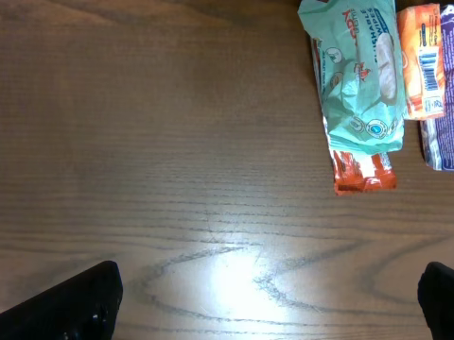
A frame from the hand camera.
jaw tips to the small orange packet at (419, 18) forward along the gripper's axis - 14.6 cm
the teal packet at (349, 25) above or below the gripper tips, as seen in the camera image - above
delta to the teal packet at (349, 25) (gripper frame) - 4.8 cm to the right, 7.0 cm up and 12.8 cm forward
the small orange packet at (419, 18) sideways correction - 9.6 cm to the right
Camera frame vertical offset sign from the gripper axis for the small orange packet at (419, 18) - up
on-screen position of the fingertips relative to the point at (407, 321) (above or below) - above
